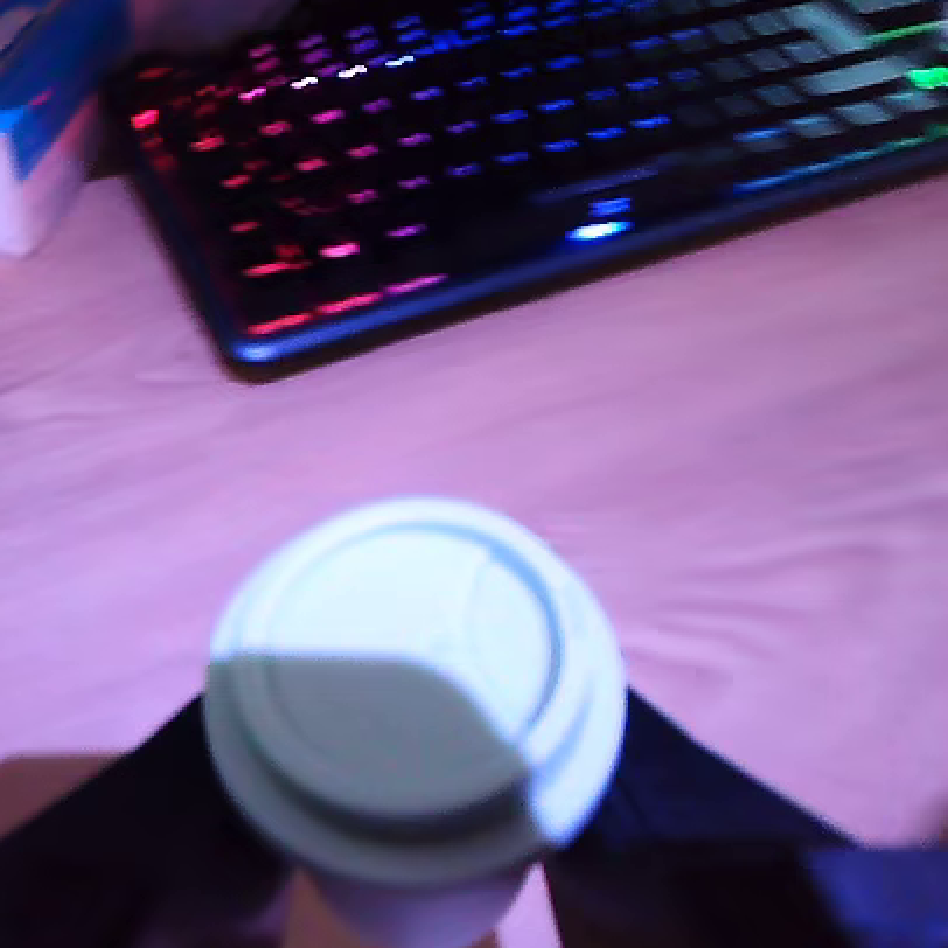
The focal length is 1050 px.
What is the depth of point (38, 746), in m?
0.257
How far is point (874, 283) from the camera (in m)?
0.389
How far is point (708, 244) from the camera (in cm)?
39.5
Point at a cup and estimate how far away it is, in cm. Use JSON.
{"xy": [414, 689], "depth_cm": 8.5}
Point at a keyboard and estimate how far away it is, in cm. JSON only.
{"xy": [419, 157], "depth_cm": 34.8}
